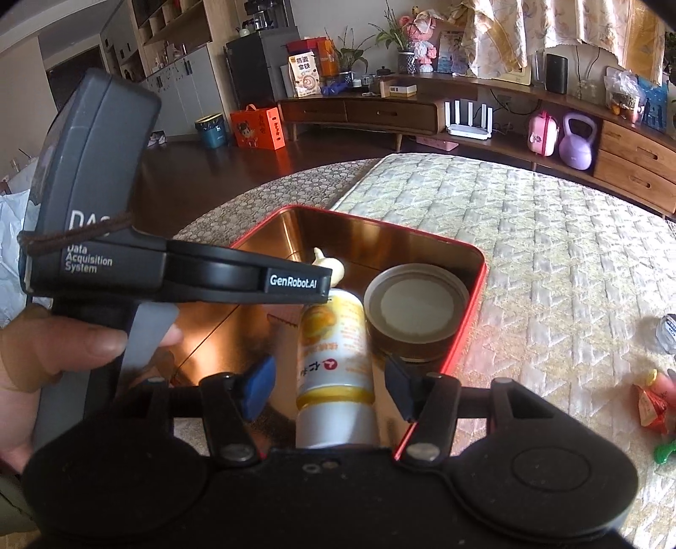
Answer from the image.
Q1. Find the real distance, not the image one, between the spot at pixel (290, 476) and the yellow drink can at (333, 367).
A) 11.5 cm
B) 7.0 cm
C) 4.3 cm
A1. A

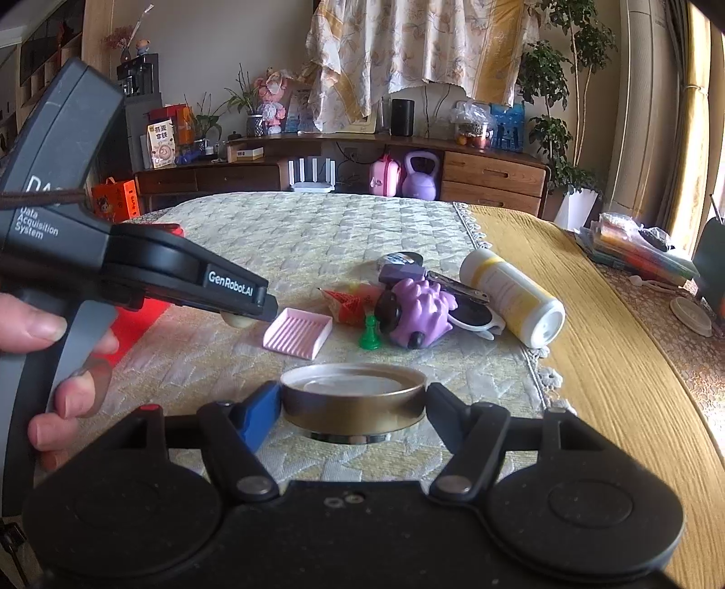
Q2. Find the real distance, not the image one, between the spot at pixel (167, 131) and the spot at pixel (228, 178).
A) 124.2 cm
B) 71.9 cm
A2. B

